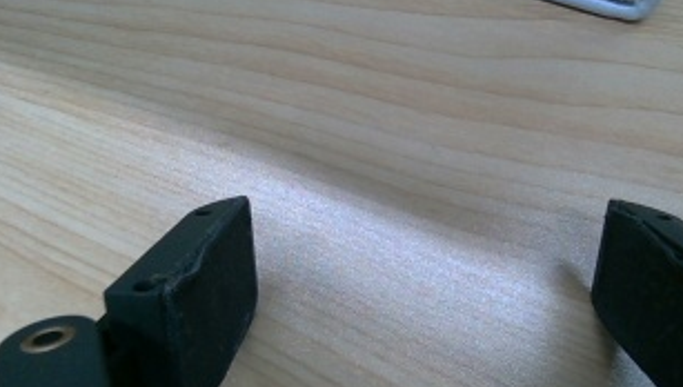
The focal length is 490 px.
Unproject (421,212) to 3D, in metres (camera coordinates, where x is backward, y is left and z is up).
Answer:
(-0.113, -0.019, -0.004)

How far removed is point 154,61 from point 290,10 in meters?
0.042

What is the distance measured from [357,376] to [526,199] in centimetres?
5.7

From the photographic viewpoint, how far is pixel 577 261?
0.103 m

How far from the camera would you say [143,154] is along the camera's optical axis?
12.7cm

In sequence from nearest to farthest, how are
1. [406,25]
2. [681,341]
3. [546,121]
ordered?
[681,341], [546,121], [406,25]

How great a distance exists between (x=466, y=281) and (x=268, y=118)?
0.066 m

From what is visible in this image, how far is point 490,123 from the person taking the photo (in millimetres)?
124

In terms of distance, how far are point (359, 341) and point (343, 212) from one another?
0.100ft

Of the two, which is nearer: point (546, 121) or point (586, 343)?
point (586, 343)

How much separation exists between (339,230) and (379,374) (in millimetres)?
33

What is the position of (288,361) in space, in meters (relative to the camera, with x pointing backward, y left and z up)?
(-0.098, 0.011, -0.034)

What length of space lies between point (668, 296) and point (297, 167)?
83mm

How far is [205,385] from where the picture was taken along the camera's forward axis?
0.069m

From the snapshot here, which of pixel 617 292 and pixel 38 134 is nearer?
pixel 617 292

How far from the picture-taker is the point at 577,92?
12.7 cm

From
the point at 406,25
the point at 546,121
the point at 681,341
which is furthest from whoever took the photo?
the point at 406,25

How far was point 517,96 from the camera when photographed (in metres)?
0.128

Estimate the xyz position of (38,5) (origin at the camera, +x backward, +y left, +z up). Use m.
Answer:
(-0.158, 0.092, 0.057)

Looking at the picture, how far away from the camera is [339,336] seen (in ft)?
0.326

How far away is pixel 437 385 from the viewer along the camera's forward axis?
0.304 ft

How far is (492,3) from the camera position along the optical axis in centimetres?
14.7

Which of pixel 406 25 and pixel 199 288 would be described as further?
pixel 406 25
